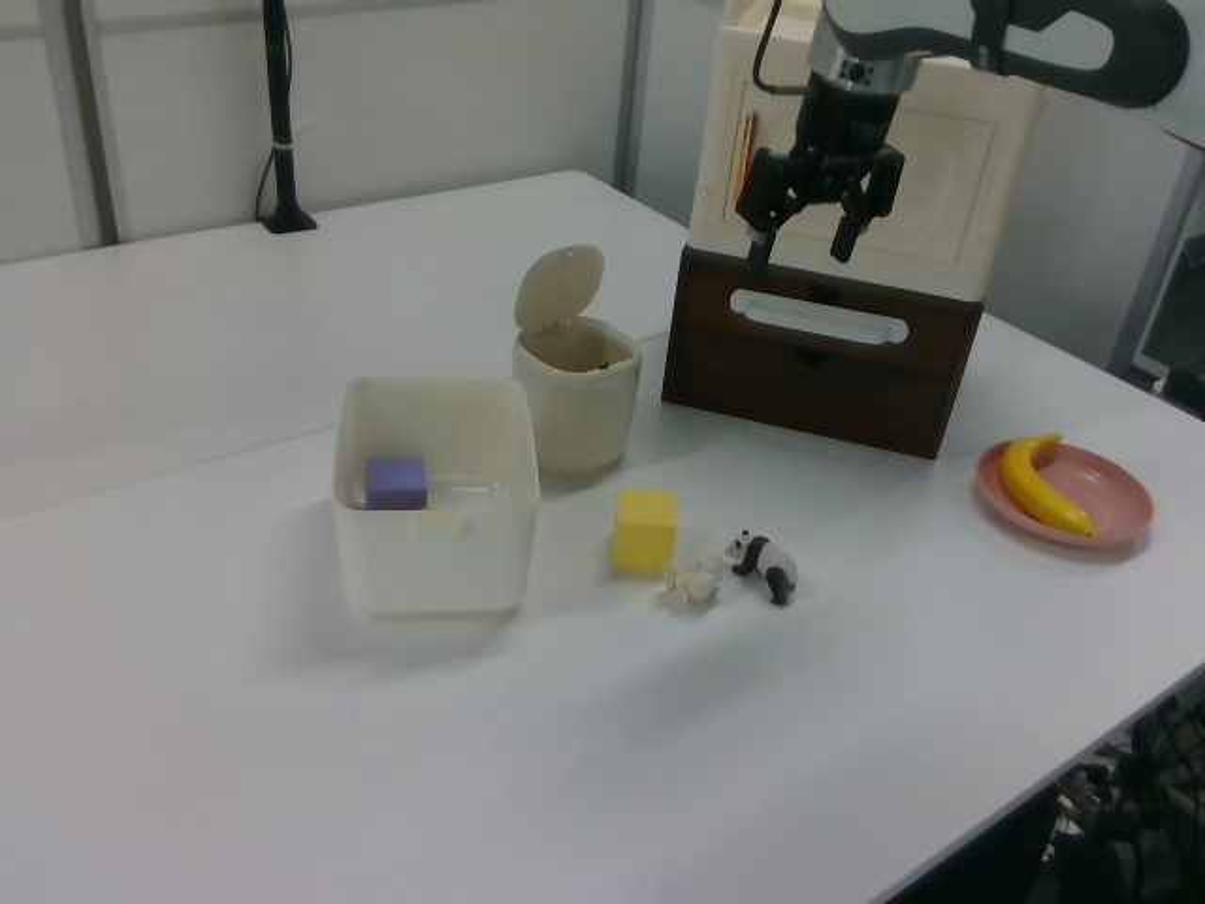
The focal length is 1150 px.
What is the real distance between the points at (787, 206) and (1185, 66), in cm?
37.2
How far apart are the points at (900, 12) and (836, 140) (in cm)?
19.6
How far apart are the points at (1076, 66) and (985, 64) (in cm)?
5.8
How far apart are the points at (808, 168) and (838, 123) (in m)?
0.048
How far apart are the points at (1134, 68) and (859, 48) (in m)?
0.188
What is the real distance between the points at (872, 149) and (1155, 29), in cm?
31.7
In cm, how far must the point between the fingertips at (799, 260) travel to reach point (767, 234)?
6.1
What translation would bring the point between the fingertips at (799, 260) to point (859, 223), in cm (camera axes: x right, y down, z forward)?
5.1, -3.1, -1.1
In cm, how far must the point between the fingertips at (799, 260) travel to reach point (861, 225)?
6.2
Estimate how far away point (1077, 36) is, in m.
0.649
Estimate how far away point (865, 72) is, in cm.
87.8
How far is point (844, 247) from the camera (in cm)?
103.3
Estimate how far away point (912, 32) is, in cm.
72.7
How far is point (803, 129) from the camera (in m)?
0.936
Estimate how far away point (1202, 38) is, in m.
0.617
